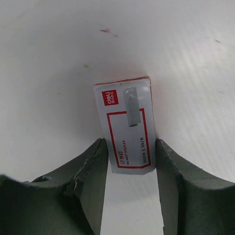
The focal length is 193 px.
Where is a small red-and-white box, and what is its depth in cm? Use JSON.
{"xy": [127, 122], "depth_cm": 12.8}
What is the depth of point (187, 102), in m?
0.14
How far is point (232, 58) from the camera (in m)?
0.13
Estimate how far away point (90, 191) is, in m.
0.09
